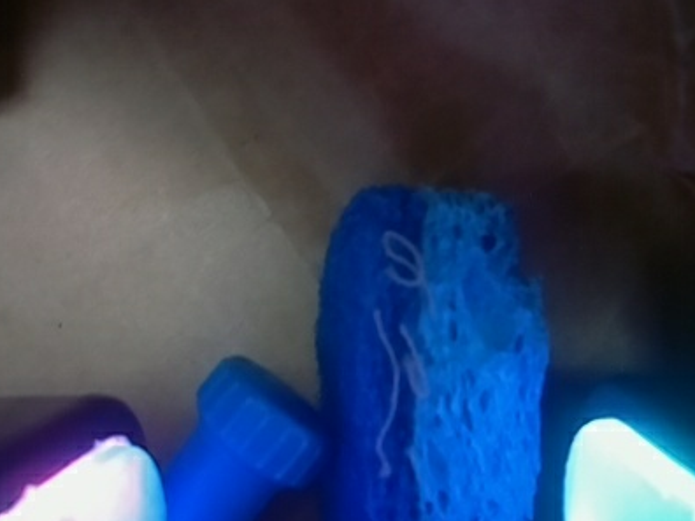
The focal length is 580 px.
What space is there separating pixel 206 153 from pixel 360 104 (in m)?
0.02

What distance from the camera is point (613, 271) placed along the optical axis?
0.08 meters

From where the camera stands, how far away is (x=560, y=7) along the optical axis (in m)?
0.08

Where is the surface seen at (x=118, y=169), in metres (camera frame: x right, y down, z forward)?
(-0.032, -0.013, 0.079)

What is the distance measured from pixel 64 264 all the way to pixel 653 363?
8.4 centimetres

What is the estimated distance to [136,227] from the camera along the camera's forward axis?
79 mm

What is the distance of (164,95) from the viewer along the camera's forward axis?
7.9 centimetres

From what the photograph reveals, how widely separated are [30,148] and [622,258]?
8.5cm

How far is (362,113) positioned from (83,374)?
53mm

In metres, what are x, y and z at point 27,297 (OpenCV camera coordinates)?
(-0.044, 0.005, 0.078)

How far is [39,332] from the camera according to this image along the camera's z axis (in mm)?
78

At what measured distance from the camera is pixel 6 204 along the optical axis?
0.256ft

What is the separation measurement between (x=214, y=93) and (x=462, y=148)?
3.6 centimetres

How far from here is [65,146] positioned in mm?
79

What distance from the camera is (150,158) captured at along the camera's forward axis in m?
0.08

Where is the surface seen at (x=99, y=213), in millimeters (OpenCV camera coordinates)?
(-34, -6, 79)

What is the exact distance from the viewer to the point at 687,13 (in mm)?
79

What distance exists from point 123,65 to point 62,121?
0.01 meters
